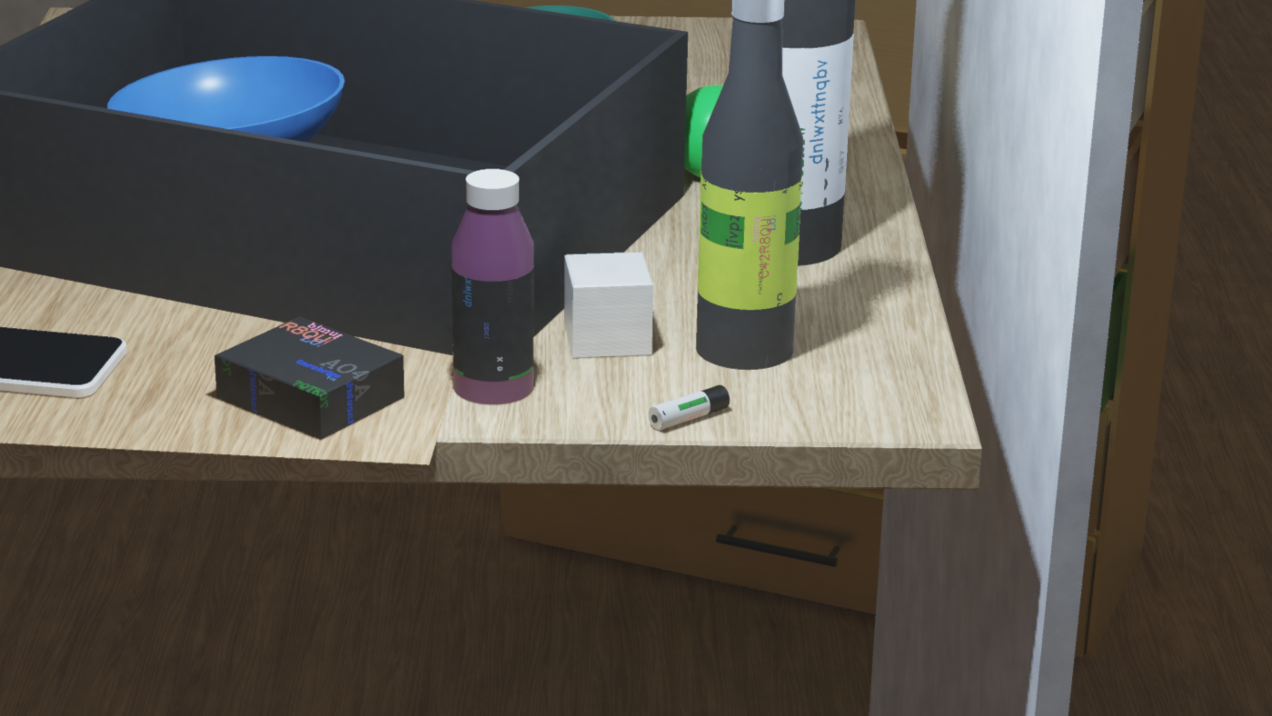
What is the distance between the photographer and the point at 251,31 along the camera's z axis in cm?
192.7

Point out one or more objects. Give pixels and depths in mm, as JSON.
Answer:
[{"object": "box", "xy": [310, 377], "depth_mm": 1516}, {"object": "block", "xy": [608, 304], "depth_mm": 1599}]

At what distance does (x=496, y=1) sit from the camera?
2.82 metres

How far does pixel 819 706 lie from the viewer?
293.8cm

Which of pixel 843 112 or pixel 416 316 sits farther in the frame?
pixel 843 112

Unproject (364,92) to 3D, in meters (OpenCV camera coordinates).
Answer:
(-0.195, -0.191, 1.911)

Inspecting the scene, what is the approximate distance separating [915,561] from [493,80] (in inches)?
22.87

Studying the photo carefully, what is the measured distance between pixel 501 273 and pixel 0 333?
1.060 feet

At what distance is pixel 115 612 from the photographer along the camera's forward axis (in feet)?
10.14

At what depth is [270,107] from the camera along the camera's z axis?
1.81 metres

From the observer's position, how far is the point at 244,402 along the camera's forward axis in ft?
5.05

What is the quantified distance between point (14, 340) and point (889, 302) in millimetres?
546

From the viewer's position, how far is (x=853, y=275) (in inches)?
68.26

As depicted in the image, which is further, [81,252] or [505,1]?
[505,1]

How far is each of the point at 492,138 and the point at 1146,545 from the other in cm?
162.1

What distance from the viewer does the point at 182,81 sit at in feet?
5.94

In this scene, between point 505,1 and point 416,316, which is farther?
point 505,1

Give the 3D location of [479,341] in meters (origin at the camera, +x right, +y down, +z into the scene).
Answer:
(-0.091, -0.010, 1.537)
